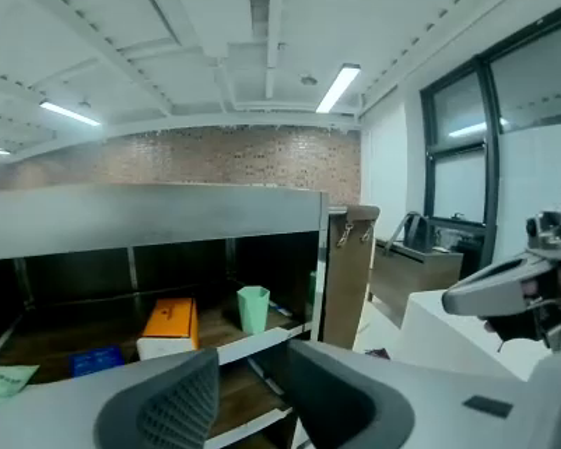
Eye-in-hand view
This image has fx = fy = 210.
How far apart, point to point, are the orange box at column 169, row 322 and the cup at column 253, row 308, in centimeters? 16.7
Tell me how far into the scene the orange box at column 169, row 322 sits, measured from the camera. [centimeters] 30.7
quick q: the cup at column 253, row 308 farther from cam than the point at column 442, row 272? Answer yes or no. no
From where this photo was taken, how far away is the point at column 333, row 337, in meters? 0.599
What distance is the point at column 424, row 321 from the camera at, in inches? 39.3
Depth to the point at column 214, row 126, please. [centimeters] 350.1
